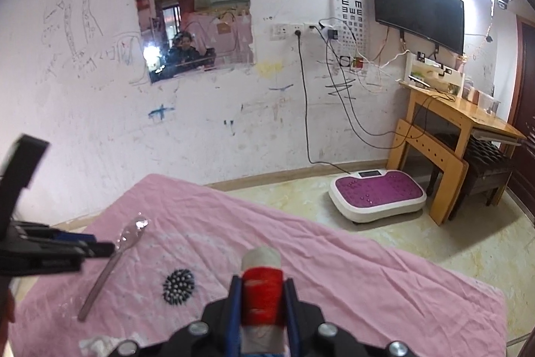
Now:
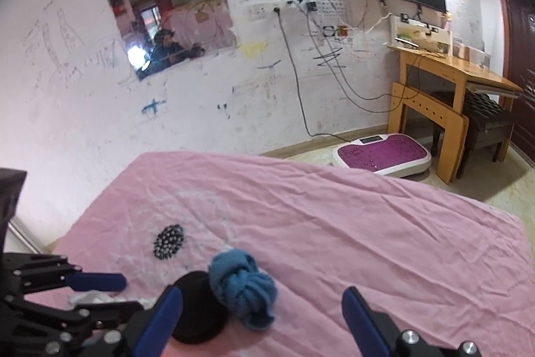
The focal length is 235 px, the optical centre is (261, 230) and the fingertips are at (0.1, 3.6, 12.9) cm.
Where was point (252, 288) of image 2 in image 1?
[265, 356]
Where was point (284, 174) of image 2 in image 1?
[294, 233]
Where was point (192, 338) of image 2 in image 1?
out of view
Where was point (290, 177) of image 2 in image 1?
[299, 238]
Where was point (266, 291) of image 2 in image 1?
out of view
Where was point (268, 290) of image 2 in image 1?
out of view
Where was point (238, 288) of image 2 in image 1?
[253, 355]
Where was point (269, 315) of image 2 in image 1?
out of view
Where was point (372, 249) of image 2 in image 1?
[367, 322]
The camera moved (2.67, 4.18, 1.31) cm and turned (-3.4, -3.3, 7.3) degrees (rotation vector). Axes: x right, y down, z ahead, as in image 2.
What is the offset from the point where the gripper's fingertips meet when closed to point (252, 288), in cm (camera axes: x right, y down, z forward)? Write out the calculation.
In image 1: (265, 356)
Lens distortion: too large to triangulate
Depth by eye ≈ 13.6 cm
Right of the camera = (x - centre x) * depth / focal length = (252 - 261) * 13.6 / 235 = -0.5 cm
Down from the camera = (y - centre y) * depth / focal length = (288 - 230) * 13.6 / 235 = 3.4 cm
Offset = (right, down, depth) - fingertips = (-0.5, 3.4, 13.6) - (0.1, 3.6, 12.9) = (-0.6, -0.2, 0.7) cm
Between the fingers? maybe
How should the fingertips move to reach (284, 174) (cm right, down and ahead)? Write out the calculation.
In image 1: (294, 233)
Lens distortion: small
With the camera's turn undone = (294, 233) rotated by (3.4, 3.3, -7.3) degrees = (307, 214)
Parallax in y = 214 - 174 = 40 px
Pixels from centre = 214 - 230 = -16 px
Depth = (focal length * move down - pixels from centre * move ahead) / parallax = (235 * 4.18 - (-16) * 1.31) / 40 = (982.3 - (-20.96)) / 40 = 1003.26 / 40 = 25.1 cm
Right of the camera ≈ 2.5 cm
Down from the camera ≈ -6.1 cm
Offset = (right, down, depth) - fingertips = (2.5, -6.1, 25.1) - (0.1, 3.6, 12.9) = (2.4, -9.7, 12.2) cm
Between the fingers? no
